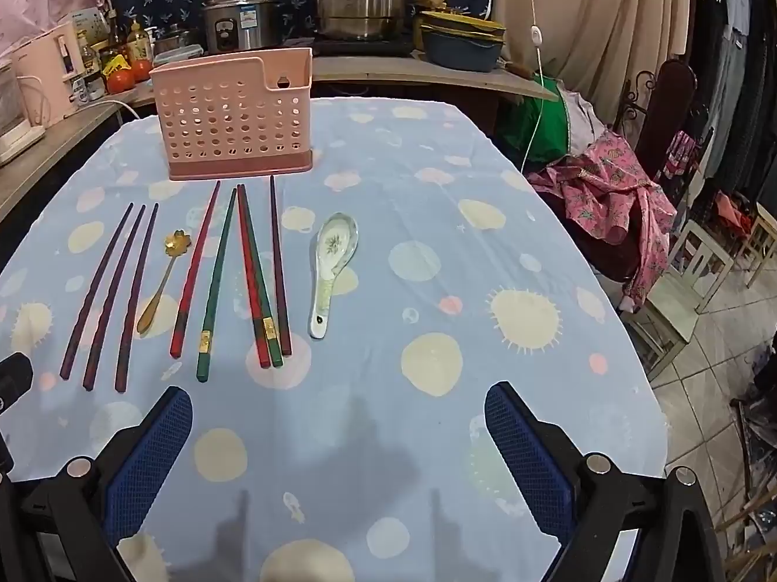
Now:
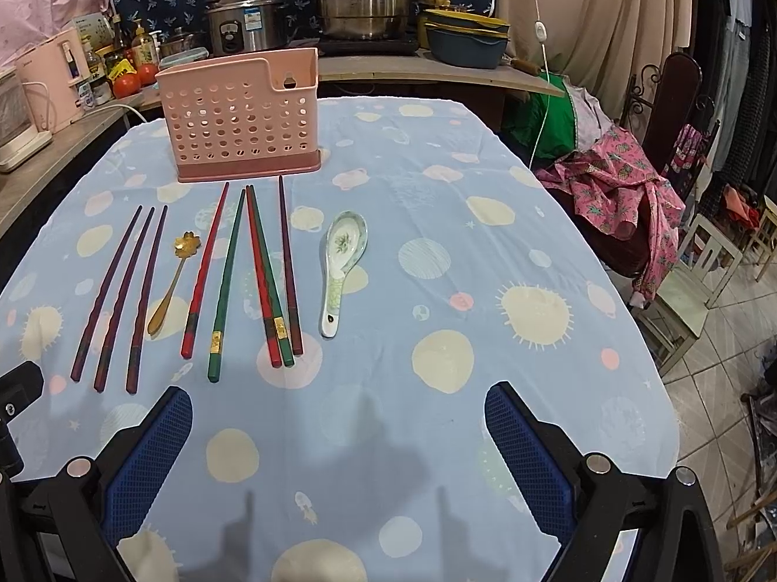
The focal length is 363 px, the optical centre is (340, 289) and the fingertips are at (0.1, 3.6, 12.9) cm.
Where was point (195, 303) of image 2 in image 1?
[185, 302]
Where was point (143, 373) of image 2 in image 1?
[132, 372]
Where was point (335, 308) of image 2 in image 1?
[325, 309]
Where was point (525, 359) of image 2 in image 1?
[513, 363]
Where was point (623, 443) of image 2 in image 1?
[611, 448]
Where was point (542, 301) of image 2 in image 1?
[531, 306]
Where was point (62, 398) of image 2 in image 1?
[52, 395]
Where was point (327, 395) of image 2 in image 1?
[316, 396]
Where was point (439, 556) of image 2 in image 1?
[431, 557]
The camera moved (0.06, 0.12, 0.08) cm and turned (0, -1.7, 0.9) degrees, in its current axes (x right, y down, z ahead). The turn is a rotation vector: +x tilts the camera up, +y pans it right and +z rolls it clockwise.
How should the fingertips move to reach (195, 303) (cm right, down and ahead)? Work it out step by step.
Same point in image 1: (185, 302)
Lens distortion: small
Corrected for the turn = (185, 302) rotated by (0, 1.7, -0.9) degrees = (198, 304)
Parallax in x = 198 − 195 = 3 px, too small to triangulate
Depth ≈ 27.8 cm
Right of the camera ≈ -11.7 cm
Down from the camera ≈ 1.2 cm
Offset = (right, down, depth) − fingertips = (-11.7, 1.2, 27.8) − (0.1, 3.6, 12.9) = (-11.8, -2.4, 14.9) cm
Is that point where the fingertips would close? no
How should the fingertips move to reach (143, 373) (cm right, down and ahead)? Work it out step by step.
Same point in image 1: (132, 372)
Lens distortion: too large to triangulate
Depth ≈ 23.8 cm
Right of the camera ≈ -14.7 cm
Down from the camera ≈ 6.3 cm
Offset = (right, down, depth) − fingertips = (-14.7, 6.3, 23.8) − (0.1, 3.6, 12.9) = (-14.8, 2.7, 10.9) cm
Is that point where the fingertips would close? no
